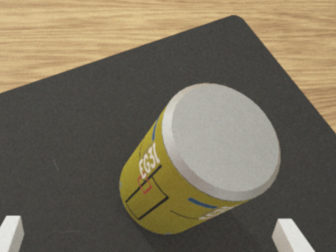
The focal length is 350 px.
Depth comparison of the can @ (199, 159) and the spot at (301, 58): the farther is the spot at (301, 58).
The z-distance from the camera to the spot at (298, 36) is 45.1 centimeters.
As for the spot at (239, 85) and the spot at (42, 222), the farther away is the spot at (239, 85).
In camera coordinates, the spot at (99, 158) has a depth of 28.7 centimeters.
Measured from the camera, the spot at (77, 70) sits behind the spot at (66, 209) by 5.9 centimeters.
